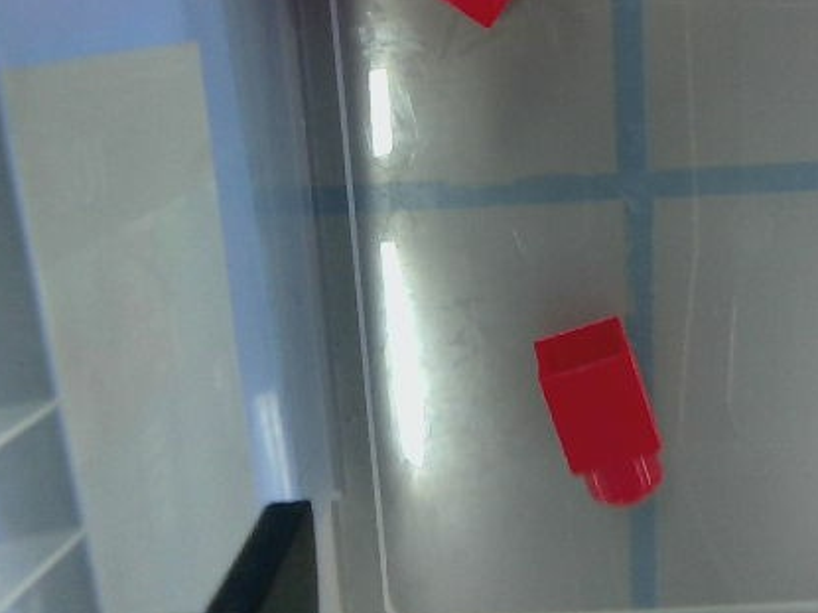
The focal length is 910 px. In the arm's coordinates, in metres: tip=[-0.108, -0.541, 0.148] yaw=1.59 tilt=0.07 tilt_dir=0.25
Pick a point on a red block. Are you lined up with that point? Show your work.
Red block: at (588, 373)
Where the gripper would land: (549, 274)
Error right in the picture: about 0.010 m
Error up in the picture: about -0.023 m
Picture right, in the arm's axes = (cos(yaw), sin(yaw)) = (cos(1.59), sin(1.59)) = (-0.019, 1.000)
Picture up, in the arm's axes = (-sin(yaw), cos(yaw)) = (-1.000, -0.019)
Move = error right * picture right + error up * picture up = 0.010 * (-0.019, 1.000) + (-0.023) * (-1.000, -0.019) = (0.023, 0.010) m
Target = tip + move = (-0.108, -0.541) + (0.023, 0.010) = (-0.085, -0.531) m
Distance to move = sqrt(0.023^2 + 0.010^2) = 0.025 m
Lined up (within 0.02 m)? 0.025 >= 0.02, so no
